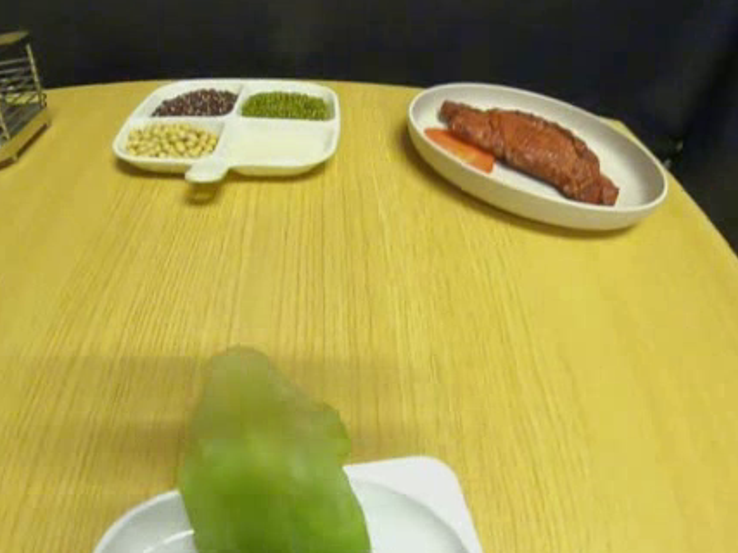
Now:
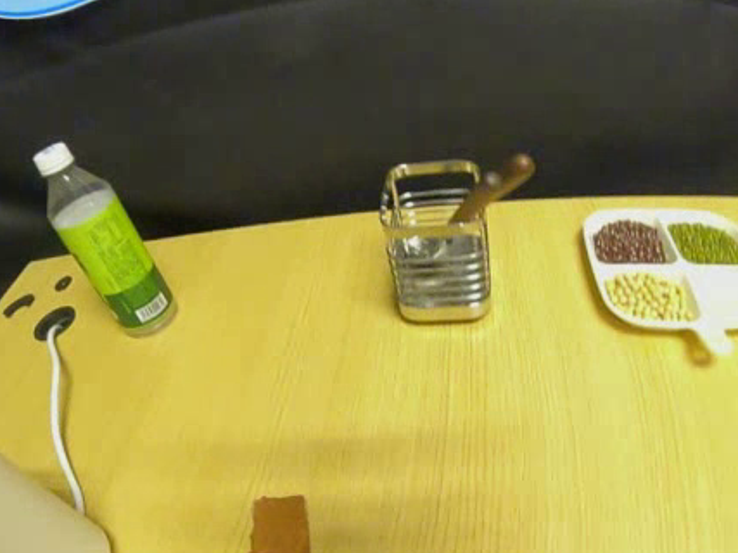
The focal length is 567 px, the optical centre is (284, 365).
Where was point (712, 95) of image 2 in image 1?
out of view
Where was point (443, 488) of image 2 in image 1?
out of view
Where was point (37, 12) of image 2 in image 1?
out of view
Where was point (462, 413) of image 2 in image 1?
out of view
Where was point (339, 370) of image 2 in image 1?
out of view
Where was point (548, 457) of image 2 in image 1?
out of view
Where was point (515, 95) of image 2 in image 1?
out of view
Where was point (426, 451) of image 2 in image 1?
out of view
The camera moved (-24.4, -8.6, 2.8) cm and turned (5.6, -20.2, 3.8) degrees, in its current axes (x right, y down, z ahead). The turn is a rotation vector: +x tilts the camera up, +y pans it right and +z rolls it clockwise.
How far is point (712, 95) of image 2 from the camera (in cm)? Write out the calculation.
In image 1: out of view, so can't triangulate
Estimated depth ≈ 41.0 cm
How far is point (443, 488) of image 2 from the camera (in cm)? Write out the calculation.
In image 1: out of view, so can't triangulate
Estimated depth ≈ 33.6 cm
